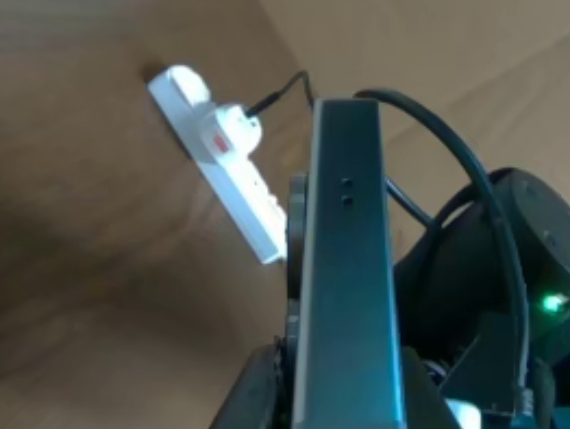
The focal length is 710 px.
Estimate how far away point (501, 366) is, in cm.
25.6
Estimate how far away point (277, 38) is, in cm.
109.8
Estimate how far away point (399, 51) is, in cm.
104.0
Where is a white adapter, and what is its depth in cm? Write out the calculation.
Pixel: (218, 133)
Edge pixels: (205, 177), (257, 142)
Size in the image = sqrt((257 - 205)^2 + (177 - 142)^2) = 63 px
True size ≈ 6.1 cm
Depth = focal length * true size / size in the image = 710 * 6.1 / 63 = 68.7 cm
